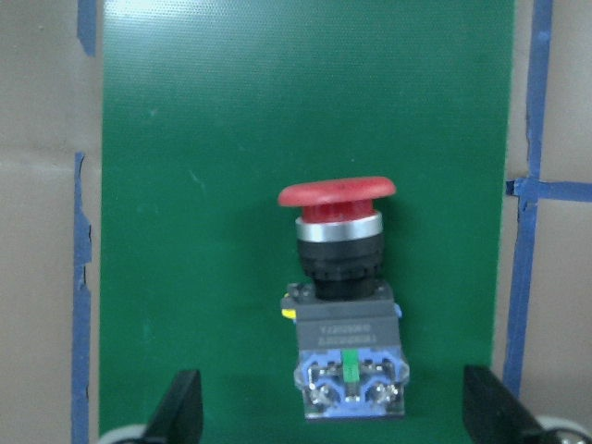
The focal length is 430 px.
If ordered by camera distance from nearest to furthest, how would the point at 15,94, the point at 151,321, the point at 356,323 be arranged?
the point at 356,323 → the point at 151,321 → the point at 15,94

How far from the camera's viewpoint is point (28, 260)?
0.789 feet

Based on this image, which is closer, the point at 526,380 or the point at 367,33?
the point at 367,33

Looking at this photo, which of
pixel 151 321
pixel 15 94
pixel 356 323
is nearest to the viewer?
pixel 356 323

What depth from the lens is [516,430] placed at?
0.109 metres

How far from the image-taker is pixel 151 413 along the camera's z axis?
0.552ft

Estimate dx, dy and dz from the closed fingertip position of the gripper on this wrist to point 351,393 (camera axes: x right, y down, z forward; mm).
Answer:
(6, -1, -17)

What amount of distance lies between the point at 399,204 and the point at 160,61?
0.104 metres

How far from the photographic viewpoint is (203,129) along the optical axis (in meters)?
0.161

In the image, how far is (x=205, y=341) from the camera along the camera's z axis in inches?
6.55

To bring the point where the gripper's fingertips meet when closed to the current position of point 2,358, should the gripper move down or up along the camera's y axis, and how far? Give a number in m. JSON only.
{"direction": "down", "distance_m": 0.021}

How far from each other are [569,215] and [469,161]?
10.9 cm

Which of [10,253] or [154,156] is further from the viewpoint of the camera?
[10,253]

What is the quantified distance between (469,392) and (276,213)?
9.0 centimetres

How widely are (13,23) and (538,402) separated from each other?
35.5 cm

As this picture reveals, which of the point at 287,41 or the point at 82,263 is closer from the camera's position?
the point at 287,41

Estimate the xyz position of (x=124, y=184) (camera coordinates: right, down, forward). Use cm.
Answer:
(-6.5, -1.4, 16.2)

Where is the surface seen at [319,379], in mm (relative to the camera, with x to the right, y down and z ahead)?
(7, 53, 143)

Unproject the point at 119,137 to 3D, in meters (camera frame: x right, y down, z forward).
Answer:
(-0.067, -0.032, 0.161)

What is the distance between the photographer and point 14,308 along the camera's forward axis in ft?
0.796

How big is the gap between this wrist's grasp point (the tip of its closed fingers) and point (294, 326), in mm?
23

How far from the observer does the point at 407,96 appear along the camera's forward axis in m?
0.158

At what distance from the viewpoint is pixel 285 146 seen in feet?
0.528

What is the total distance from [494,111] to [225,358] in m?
0.137

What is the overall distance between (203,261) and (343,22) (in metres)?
0.103

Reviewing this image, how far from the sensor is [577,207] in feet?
0.747

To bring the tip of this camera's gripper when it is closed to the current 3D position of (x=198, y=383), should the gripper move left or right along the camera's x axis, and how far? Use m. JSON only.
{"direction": "left", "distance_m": 0.044}
